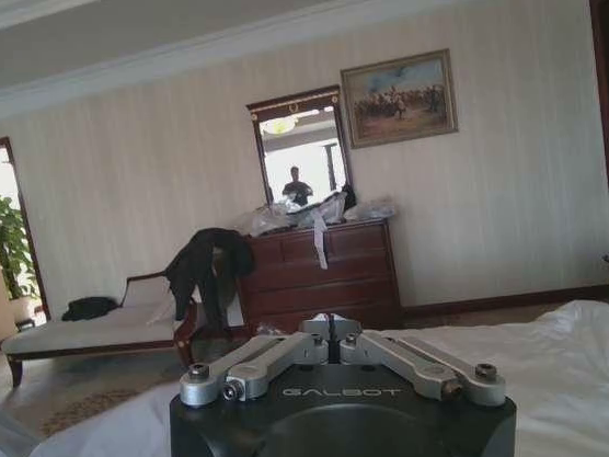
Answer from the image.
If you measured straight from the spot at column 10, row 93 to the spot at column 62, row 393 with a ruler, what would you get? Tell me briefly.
Best guess: 2.75 meters.
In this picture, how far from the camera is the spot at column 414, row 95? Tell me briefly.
3.24 meters, roughly.
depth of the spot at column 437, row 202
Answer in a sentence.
I'd estimate 3.32 meters.
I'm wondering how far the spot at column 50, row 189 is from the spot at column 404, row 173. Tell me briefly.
About 3.22 meters, straight-line.
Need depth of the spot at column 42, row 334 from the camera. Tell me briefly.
Close to 3.41 meters.
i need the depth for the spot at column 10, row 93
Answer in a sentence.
That's 3.91 meters.
